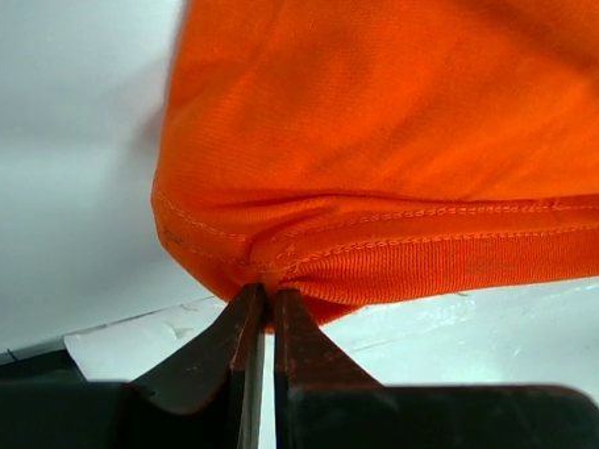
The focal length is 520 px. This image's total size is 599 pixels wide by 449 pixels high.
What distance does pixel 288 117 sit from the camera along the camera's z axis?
0.144 metres

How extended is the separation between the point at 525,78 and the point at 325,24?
0.067 metres

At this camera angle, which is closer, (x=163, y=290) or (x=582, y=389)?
(x=163, y=290)

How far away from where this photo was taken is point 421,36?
14.1cm

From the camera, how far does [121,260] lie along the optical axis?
192 millimetres

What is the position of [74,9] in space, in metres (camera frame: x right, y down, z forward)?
(-0.056, -0.053, 0.127)

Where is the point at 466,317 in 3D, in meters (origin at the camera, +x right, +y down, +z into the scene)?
(0.105, 0.059, 0.323)

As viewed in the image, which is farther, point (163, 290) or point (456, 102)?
point (163, 290)

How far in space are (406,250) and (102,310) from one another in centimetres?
12.6

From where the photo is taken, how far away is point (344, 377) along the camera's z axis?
0.263 ft

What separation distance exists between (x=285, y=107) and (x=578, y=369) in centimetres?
47.7

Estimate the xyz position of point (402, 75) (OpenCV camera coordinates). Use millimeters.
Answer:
(29, -42, 148)

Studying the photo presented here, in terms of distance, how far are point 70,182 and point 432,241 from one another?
11.9cm

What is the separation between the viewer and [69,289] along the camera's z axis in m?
0.195

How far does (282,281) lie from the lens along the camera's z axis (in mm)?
151

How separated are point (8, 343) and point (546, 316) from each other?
13.26 inches

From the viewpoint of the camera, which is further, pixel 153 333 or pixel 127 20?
pixel 153 333

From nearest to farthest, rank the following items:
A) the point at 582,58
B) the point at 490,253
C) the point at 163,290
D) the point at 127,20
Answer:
the point at 127,20, the point at 582,58, the point at 490,253, the point at 163,290

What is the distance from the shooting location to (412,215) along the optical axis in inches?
6.82

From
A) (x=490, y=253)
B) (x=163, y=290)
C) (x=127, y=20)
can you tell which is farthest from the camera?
(x=163, y=290)

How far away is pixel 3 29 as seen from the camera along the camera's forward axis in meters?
0.125

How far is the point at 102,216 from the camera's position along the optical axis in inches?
6.90
